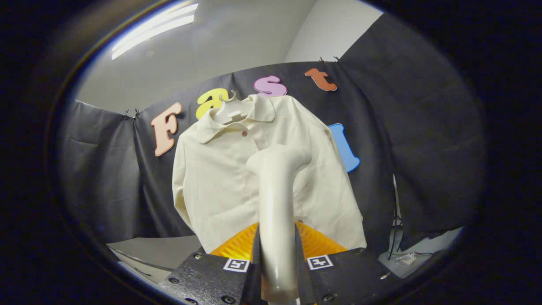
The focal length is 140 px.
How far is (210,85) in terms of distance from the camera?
81.2 centimetres

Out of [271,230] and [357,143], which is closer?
[271,230]

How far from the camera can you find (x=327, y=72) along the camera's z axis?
901 mm

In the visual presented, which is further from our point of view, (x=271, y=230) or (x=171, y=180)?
(x=171, y=180)

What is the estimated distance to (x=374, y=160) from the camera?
652 millimetres

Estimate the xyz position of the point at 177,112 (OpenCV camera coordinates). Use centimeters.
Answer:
(-55.8, -28.3, 70.1)

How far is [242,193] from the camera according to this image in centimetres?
30.9

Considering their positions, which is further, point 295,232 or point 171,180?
point 171,180

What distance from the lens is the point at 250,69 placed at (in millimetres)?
878

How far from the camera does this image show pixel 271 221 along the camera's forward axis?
0.362 ft

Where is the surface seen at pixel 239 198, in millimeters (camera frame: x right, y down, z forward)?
(-71, 118, 303)

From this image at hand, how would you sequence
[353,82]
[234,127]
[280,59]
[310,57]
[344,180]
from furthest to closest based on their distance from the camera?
1. [280,59]
2. [310,57]
3. [353,82]
4. [234,127]
5. [344,180]

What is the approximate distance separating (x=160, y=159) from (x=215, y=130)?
0.582 m

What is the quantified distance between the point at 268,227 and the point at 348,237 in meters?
0.291

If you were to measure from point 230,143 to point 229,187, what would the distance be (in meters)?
0.124

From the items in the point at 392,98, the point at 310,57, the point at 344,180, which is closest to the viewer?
the point at 344,180

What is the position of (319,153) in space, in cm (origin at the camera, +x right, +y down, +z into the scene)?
(12.3, 0.2, 35.2)

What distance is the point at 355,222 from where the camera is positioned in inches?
10.59

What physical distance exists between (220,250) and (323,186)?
0.290 metres

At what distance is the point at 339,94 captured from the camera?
2.722 feet

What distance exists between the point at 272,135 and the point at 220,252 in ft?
1.071

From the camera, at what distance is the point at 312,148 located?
0.358 m

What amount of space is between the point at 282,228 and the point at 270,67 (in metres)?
1.120
